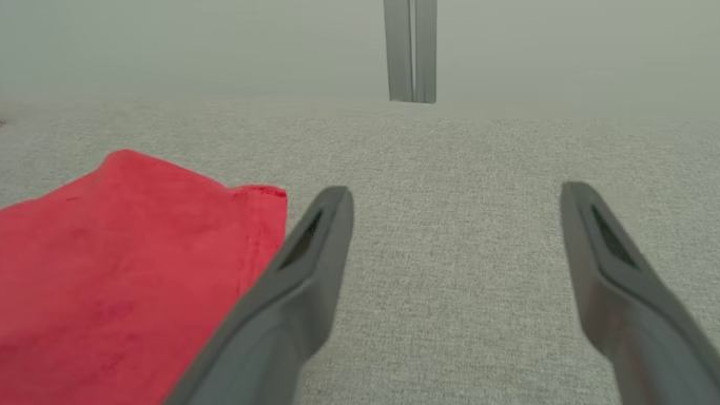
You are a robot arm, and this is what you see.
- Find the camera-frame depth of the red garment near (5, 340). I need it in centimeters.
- The distance between the lens and the red garment near (5, 340) is 21.2 cm.
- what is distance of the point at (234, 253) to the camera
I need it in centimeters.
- The point at (234, 253) sits 24.7 cm from the camera.
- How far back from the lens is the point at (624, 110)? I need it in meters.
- In camera coordinates, the point at (624, 110) has a depth of 0.713 m.
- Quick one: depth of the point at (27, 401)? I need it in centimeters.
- In this image, the depth of the point at (27, 401) is roughly 20.4 cm.
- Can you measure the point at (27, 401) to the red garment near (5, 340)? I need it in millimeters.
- The distance of the point at (27, 401) from the red garment near (5, 340) is about 25 mm.
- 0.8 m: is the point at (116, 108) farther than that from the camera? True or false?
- False.
